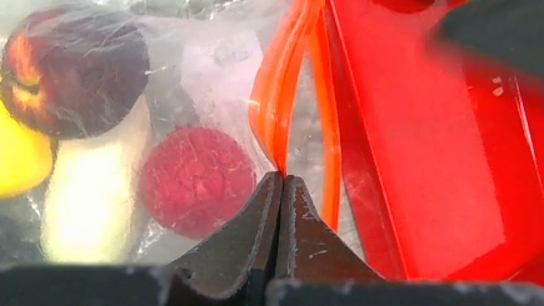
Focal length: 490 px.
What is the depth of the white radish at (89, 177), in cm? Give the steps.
True size: about 4.5 cm
Opposite edges: (53, 174), (137, 183)
Apparent size = sqrt((137 - 53)^2 + (183 - 174)^2) = 84 px
Depth = focal length * true size / apparent size = 490 * 4.5 / 84 = 26.2 cm
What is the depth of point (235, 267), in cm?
7.9
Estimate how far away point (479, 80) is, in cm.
52.4
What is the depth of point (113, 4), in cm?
34.4
